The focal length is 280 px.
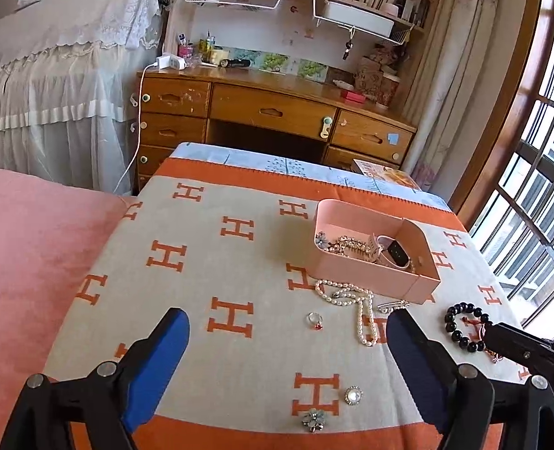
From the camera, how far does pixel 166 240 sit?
34.9 centimetres

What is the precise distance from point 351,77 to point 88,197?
4.593 feet

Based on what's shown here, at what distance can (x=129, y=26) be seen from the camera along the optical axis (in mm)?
879

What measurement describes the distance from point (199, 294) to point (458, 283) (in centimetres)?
39.9

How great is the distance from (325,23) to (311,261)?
144.4cm

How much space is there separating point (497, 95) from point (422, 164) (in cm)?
46.8

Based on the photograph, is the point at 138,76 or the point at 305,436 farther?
the point at 138,76

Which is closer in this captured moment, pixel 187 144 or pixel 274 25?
pixel 187 144

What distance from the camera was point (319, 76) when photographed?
1405 mm

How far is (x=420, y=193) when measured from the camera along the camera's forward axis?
2.109 feet

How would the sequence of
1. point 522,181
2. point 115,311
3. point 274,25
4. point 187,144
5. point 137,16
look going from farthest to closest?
point 274,25 → point 137,16 → point 522,181 → point 187,144 → point 115,311

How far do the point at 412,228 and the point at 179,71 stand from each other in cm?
104.9

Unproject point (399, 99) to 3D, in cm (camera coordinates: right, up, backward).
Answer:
(59.0, 61.6, -117.8)

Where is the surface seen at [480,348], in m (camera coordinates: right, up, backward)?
(0.273, -0.163, -0.277)

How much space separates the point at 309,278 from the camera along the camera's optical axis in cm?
34.7

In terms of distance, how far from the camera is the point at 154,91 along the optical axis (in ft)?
3.229

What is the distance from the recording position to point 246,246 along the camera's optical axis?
371mm

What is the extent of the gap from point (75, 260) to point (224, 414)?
1.394ft

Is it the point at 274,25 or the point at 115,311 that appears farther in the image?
the point at 274,25

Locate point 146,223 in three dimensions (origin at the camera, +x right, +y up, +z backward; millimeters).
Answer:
(-183, 4, -366)

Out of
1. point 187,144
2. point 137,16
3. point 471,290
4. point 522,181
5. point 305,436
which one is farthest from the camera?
point 137,16

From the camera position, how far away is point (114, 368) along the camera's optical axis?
0.069 metres

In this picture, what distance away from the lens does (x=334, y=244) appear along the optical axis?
40.1cm
